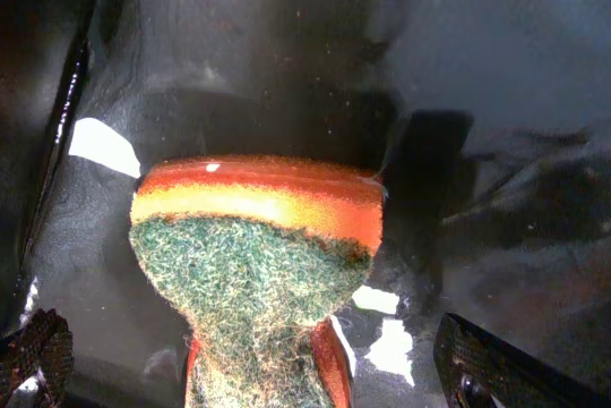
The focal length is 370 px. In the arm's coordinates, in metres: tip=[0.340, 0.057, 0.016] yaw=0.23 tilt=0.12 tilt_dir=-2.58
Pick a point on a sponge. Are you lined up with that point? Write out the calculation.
Sponge: pixel (256, 232)
Where the gripper would land: (249, 335)
Offset right in the picture ≈ 0.002 m
Offset up in the picture ≈ 0.034 m
Picture right, in the arm's axes = (cos(yaw), sin(yaw)) = (cos(0.23), sin(0.23)) = (0.974, 0.228)
Picture up, in the arm's axes = (-sin(yaw), cos(yaw)) = (-0.228, 0.974)
Move = offset right · picture right + offset up · picture up = 0.002 · (0.974, 0.228) + 0.034 · (-0.228, 0.974) = (-0.006, 0.034) m
New position = tip + move = (0.340, 0.057) + (-0.006, 0.034) = (0.334, 0.091) m
Distance to move = √((-0.006)² + 0.034²) = 0.035 m
Lined up (within 0.02 m)? 0.035 ≥ 0.02, so no
